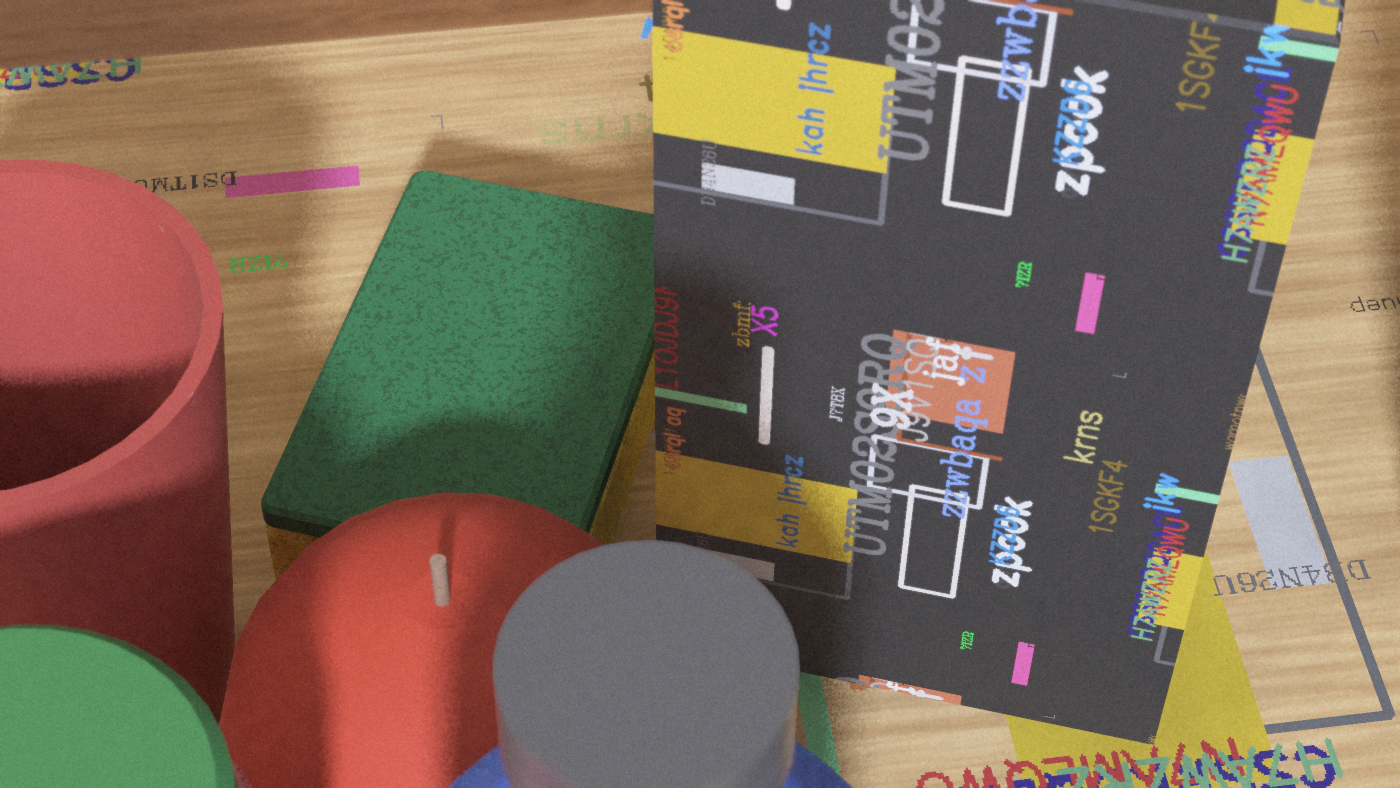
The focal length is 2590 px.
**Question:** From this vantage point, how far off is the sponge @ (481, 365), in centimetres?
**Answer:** 48 cm.

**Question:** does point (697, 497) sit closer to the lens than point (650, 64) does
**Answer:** Yes.

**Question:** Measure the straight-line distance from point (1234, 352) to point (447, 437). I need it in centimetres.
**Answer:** 16 cm.

